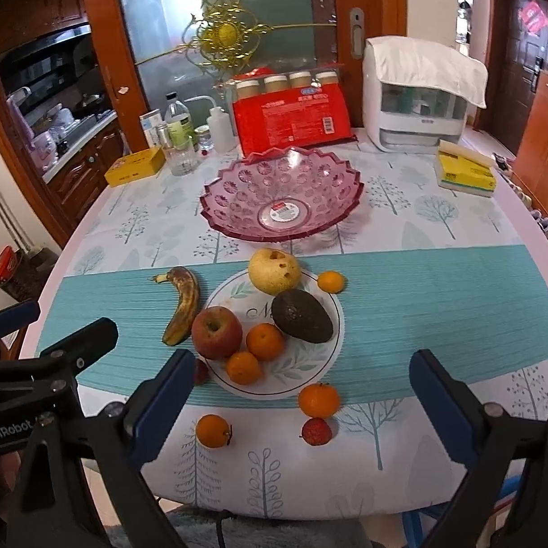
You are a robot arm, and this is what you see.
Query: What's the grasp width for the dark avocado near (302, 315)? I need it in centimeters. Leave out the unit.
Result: 5.7
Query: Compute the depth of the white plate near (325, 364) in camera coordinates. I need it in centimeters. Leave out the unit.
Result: 32.5
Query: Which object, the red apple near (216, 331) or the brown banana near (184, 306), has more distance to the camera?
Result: brown banana
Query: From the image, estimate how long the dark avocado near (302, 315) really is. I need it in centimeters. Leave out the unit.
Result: 8.0
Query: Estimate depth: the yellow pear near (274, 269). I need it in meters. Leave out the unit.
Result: 0.349
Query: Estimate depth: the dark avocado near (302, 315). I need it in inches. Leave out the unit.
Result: 12.7
